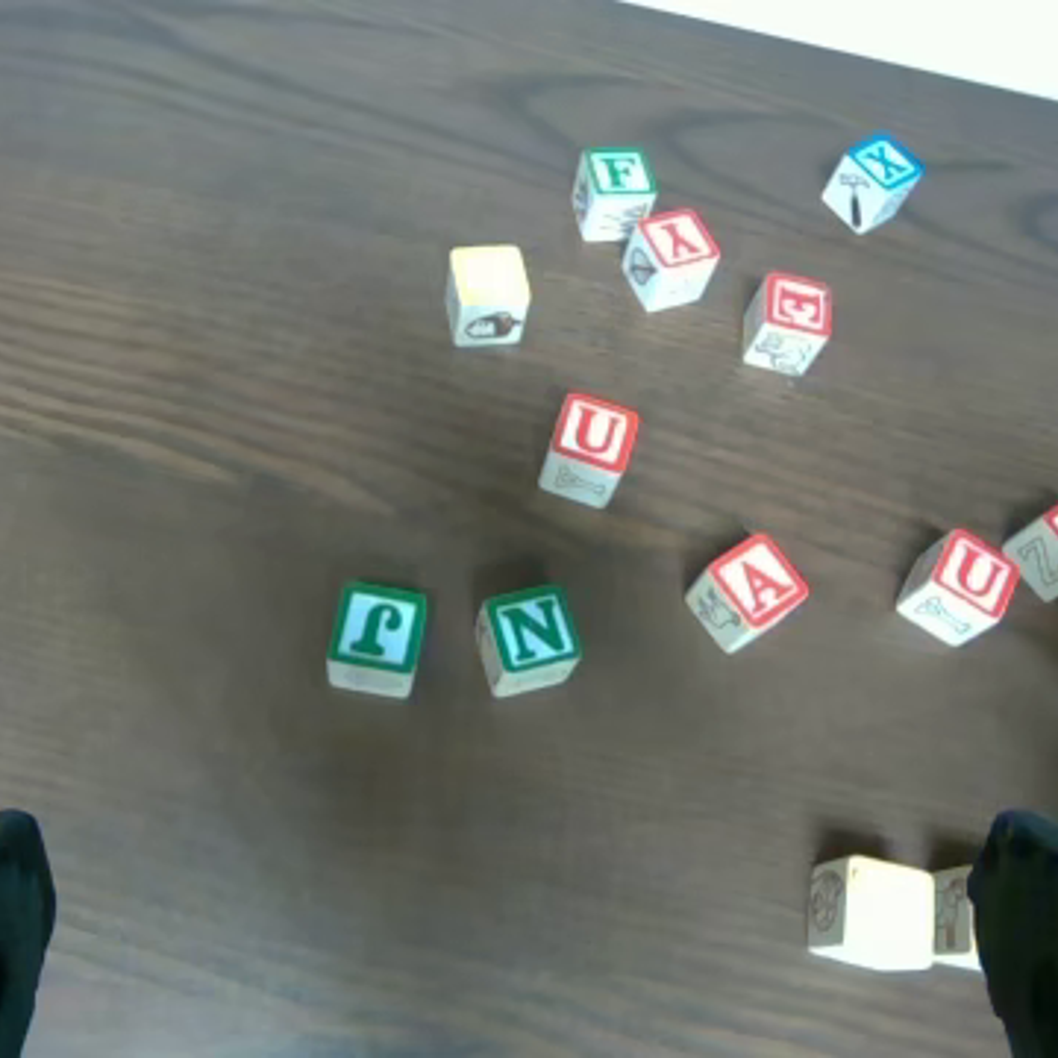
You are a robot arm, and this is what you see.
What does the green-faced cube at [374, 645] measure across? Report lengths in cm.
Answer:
About 2.9 cm.
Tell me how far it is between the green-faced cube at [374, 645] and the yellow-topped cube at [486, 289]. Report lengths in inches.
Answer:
roughly 6.4 in
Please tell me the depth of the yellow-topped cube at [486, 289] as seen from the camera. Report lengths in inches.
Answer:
Around 15.8 in.
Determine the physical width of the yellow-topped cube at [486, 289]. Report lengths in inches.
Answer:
roughly 1.4 in
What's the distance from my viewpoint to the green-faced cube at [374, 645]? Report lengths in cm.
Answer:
Around 32.6 cm.
